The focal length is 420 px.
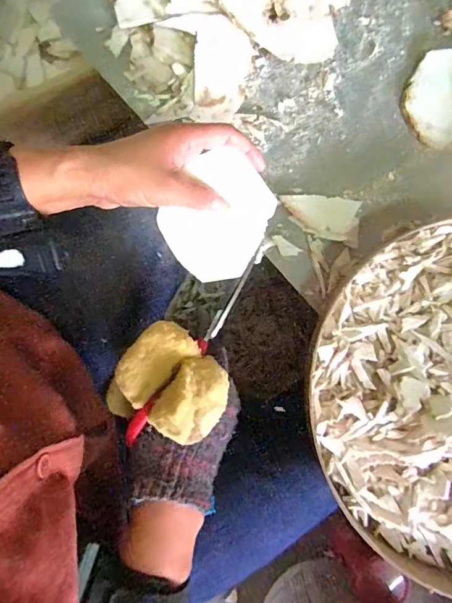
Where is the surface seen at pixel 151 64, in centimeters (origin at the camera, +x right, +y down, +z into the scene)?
(-7.4, -23.8, 40.5)

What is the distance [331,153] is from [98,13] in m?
0.28

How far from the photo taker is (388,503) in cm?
35.1

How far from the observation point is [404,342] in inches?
13.97

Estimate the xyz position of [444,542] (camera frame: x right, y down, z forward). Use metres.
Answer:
(0.182, 0.198, 0.357)

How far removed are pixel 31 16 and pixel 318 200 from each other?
0.72 metres

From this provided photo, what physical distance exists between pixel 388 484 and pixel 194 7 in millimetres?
456

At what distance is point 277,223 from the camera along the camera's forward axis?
39.4 centimetres

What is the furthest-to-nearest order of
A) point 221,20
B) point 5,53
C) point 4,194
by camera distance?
1. point 5,53
2. point 221,20
3. point 4,194

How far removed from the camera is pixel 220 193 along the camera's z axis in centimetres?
33.9

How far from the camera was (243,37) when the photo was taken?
39.1cm

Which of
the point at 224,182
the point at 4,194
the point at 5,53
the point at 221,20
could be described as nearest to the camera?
the point at 4,194

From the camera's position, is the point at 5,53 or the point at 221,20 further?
the point at 5,53

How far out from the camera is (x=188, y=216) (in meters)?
0.34

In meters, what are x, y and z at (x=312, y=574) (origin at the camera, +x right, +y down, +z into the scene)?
(0.157, 0.484, 0.781)

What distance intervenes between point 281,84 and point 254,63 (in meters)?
0.03

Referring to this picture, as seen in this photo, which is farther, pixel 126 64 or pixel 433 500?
pixel 126 64

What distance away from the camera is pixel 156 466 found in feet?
0.97

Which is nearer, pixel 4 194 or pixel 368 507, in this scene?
pixel 4 194

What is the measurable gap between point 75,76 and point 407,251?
644 mm

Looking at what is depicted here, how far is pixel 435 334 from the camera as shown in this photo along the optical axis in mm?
350

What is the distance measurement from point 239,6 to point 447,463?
43.8 centimetres

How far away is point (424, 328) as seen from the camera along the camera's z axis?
0.36 m
